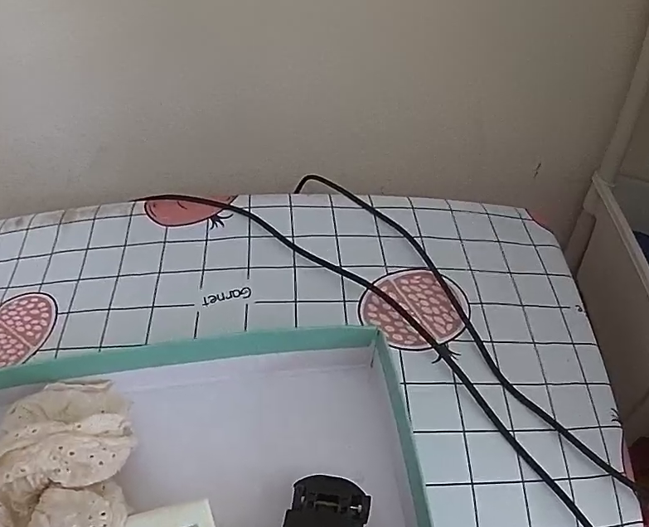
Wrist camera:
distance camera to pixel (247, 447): 9.3 in.
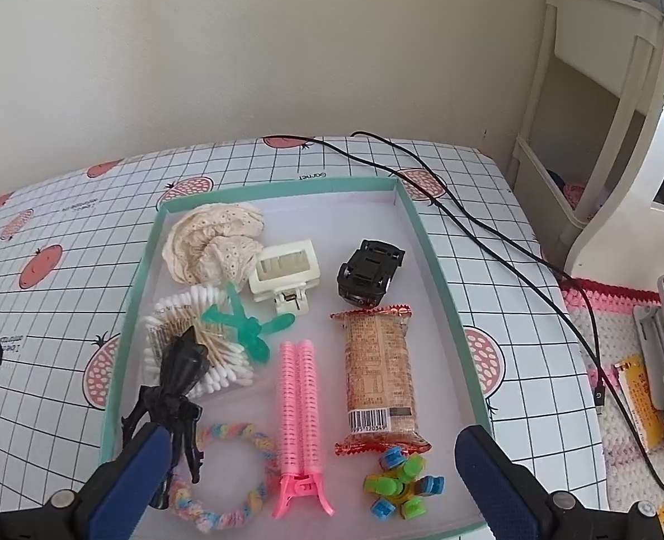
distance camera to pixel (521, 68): 15.4 in.
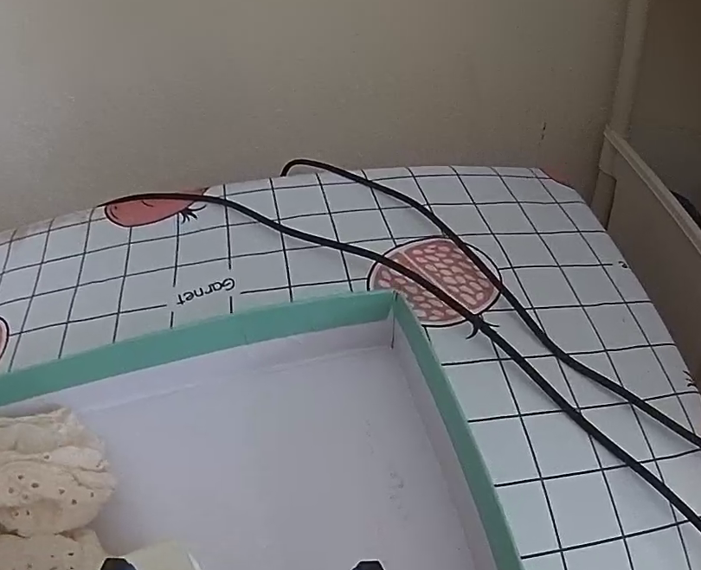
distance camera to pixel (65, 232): 12.1 in.
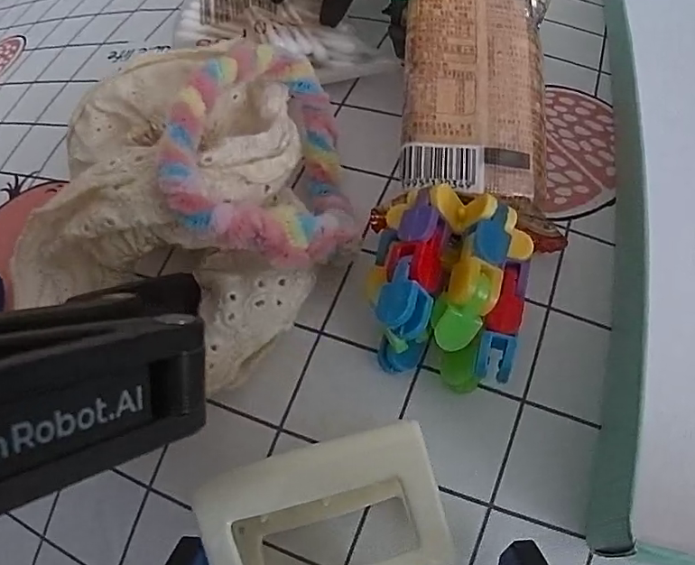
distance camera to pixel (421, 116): 5.9 in.
